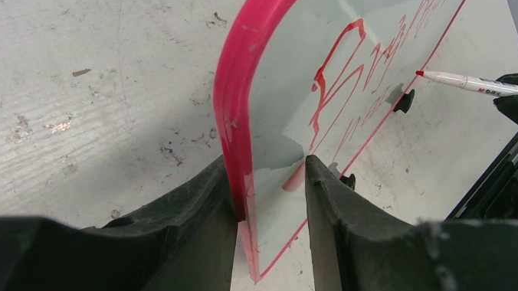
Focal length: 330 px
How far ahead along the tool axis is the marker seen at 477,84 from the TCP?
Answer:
7.9 centimetres from the fingertips.
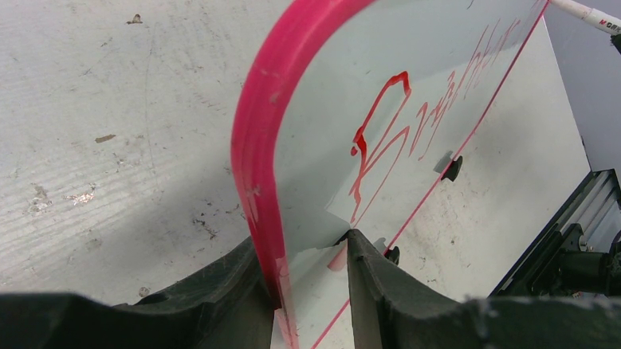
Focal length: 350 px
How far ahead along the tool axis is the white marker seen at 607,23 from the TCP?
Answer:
17.1 centimetres from the fingertips.
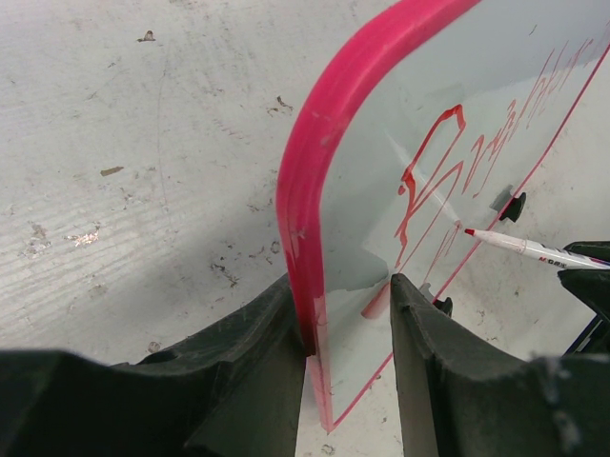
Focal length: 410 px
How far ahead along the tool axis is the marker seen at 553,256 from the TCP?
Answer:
5.4 centimetres from the fingertips.
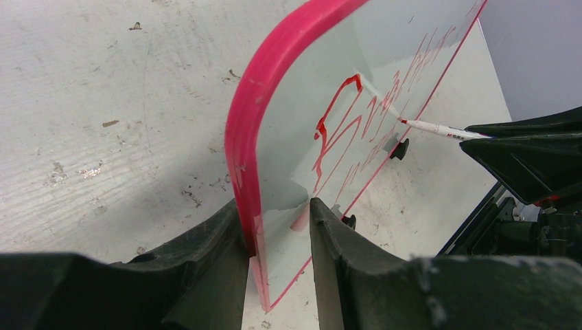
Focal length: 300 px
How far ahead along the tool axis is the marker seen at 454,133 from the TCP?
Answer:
11.5 centimetres from the fingertips.
